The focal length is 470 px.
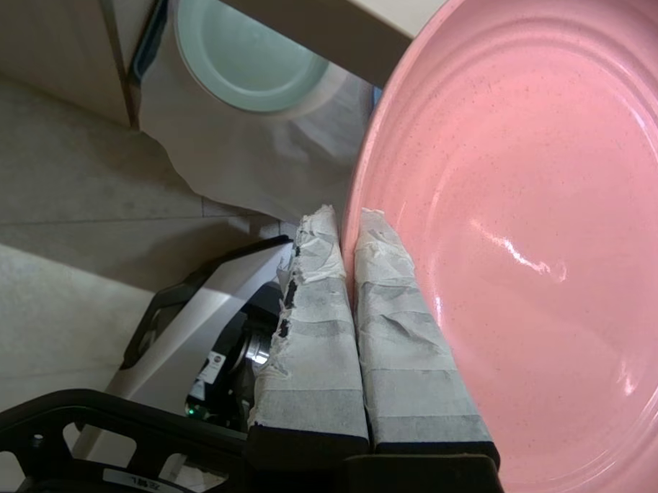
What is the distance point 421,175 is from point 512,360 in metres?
0.07

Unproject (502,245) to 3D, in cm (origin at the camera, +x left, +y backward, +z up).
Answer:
(-6.2, -17.0, 0.0)

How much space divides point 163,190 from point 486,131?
3.119 feet

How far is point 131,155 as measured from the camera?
3.205 ft

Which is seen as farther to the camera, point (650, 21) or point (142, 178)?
point (142, 178)

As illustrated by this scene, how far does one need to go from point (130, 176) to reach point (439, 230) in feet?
3.12

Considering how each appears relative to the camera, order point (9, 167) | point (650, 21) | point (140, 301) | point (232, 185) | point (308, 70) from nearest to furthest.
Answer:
1. point (650, 21)
2. point (308, 70)
3. point (232, 185)
4. point (9, 167)
5. point (140, 301)

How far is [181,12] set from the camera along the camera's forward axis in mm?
540

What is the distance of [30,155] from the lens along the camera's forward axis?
0.90 metres

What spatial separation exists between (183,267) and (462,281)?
0.97 meters

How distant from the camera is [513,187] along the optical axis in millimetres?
171

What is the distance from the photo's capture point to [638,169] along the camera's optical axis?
0.606ft

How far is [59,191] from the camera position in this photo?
929 millimetres

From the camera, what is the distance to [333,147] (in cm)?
66.0

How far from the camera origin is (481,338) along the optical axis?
6.55 inches

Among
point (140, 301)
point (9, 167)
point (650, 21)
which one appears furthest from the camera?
point (140, 301)

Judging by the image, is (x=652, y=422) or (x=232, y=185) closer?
(x=652, y=422)

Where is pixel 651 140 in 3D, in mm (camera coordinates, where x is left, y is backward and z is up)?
(-123, -184, 40)

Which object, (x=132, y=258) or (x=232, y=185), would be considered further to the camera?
(x=132, y=258)

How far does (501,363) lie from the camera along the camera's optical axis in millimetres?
168

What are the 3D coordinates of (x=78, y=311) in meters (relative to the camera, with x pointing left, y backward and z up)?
(0.536, -0.972, -0.139)

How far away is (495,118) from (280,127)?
487 mm

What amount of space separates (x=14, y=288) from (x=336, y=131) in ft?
2.44
